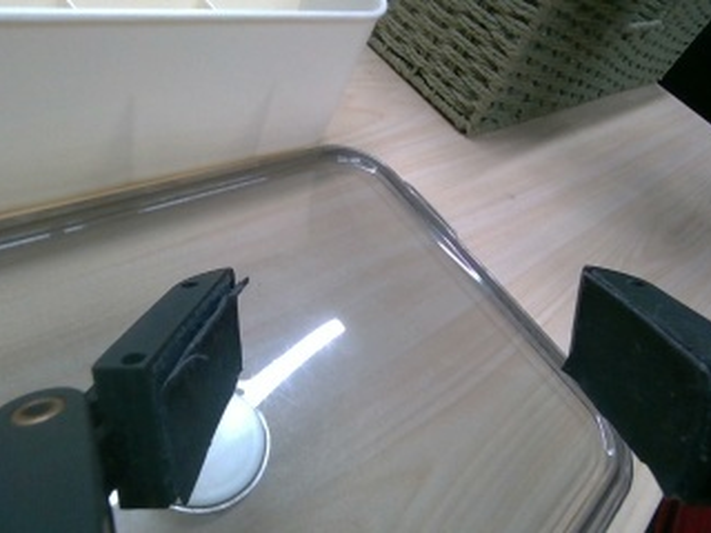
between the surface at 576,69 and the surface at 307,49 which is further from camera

The surface at 576,69

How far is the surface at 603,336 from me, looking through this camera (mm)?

87 millimetres

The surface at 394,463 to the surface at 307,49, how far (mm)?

160 millimetres

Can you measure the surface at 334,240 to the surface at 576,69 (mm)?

257 millimetres

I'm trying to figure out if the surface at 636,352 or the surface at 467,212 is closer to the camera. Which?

The surface at 636,352

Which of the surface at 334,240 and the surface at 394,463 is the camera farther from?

The surface at 334,240

